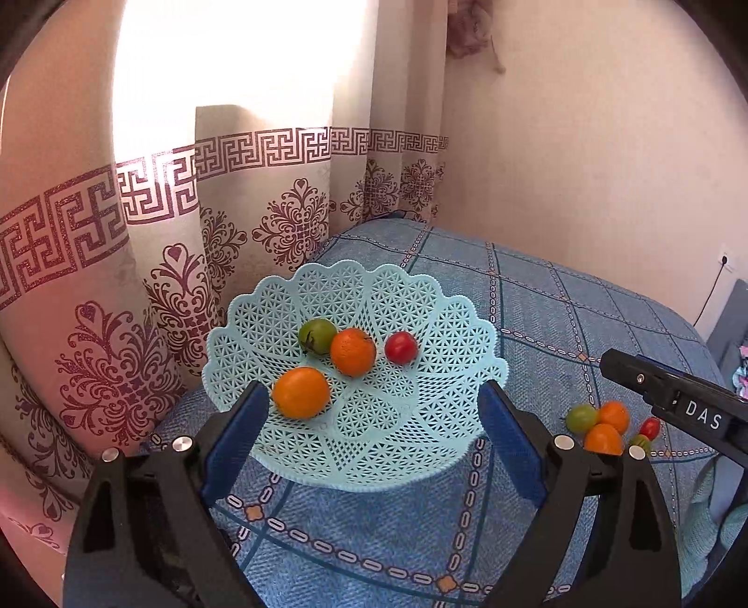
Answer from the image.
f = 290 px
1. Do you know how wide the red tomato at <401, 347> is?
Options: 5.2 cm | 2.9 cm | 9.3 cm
2.9 cm
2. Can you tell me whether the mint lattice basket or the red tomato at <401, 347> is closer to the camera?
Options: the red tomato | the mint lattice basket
the mint lattice basket
